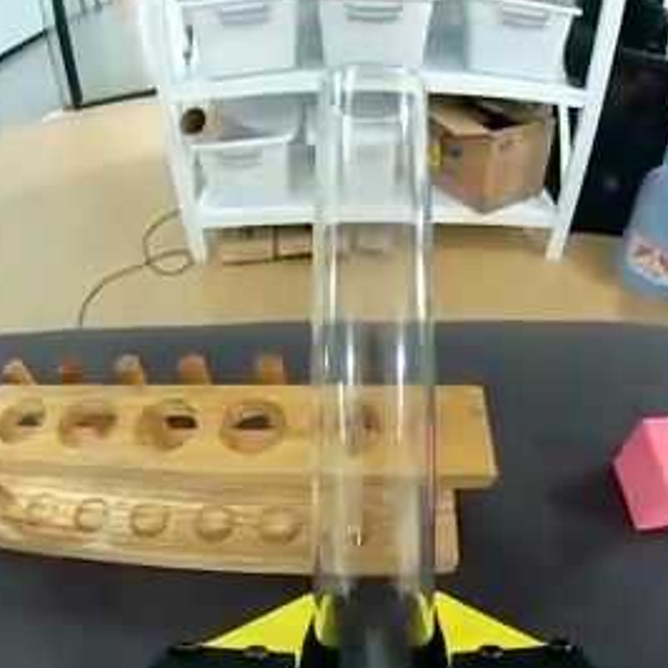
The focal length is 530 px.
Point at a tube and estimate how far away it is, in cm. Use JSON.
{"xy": [376, 213], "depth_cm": 10.1}
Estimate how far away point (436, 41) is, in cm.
129.7
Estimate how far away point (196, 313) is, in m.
1.424
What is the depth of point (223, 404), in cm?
16.7
